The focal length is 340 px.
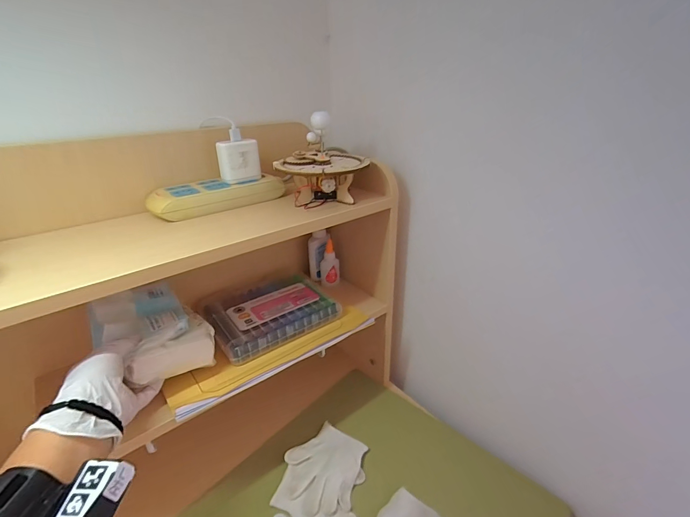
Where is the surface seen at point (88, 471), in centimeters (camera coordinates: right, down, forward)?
(-18.1, 15.1, 24.4)

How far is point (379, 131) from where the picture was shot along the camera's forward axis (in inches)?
22.94

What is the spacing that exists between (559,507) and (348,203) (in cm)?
52.7

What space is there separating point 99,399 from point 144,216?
24.6cm

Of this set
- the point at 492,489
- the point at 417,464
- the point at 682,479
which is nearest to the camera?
the point at 682,479

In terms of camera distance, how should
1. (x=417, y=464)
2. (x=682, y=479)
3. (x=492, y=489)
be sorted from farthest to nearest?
1. (x=417, y=464)
2. (x=492, y=489)
3. (x=682, y=479)

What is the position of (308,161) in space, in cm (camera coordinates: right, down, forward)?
(-5.2, -14.0, 49.6)

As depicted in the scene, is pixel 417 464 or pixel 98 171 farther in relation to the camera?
pixel 417 464

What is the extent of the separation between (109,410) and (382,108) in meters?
0.54

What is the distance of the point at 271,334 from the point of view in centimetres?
48.5

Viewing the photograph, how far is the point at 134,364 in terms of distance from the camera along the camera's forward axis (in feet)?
1.24

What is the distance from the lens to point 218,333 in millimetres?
482

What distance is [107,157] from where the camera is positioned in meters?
0.42

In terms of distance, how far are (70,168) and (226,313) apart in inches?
10.53

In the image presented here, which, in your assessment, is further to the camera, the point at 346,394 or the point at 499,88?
the point at 346,394

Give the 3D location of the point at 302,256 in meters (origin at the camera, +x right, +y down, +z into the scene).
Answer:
(-0.082, -0.005, 0.655)

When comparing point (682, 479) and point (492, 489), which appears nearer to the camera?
point (682, 479)

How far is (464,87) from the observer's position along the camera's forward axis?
45.0 cm

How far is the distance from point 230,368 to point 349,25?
21.71 inches

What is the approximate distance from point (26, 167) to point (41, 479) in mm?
326

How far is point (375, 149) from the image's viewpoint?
0.60 meters

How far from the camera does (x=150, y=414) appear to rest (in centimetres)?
40.3

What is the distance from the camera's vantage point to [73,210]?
427 millimetres
